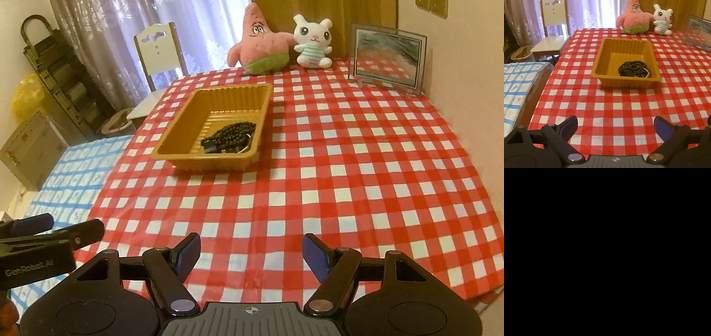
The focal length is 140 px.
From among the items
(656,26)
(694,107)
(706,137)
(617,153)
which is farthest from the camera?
(656,26)

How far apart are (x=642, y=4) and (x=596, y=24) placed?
1.036 m

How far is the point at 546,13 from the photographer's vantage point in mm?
1477

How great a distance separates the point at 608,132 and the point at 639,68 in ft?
0.861

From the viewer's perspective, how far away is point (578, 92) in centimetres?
46.1

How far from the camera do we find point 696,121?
342 millimetres

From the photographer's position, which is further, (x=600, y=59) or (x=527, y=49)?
(x=527, y=49)

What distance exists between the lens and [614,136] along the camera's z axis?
1.118 ft

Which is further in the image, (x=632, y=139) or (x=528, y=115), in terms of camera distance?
(x=528, y=115)

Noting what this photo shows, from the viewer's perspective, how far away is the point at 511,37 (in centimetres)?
180.2

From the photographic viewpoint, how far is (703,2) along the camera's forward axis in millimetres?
642

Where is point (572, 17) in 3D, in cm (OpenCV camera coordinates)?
(-44.9, -83.7, 158.6)

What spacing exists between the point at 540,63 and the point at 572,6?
2.883ft

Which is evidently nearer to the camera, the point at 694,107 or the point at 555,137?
the point at 555,137

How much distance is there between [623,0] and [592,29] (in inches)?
35.48

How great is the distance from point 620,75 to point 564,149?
43.7cm

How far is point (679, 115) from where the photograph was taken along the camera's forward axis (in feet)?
1.207

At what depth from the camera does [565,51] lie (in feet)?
2.167

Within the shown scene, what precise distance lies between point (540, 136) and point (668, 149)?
84mm

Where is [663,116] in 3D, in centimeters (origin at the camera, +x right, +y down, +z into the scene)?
(16.2, 9.6, 37.2)

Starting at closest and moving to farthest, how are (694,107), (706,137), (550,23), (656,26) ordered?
(706,137)
(694,107)
(656,26)
(550,23)

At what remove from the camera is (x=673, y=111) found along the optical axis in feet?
1.252

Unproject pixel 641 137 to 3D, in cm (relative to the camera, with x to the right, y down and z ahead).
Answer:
(8.5, 14.0, 33.2)
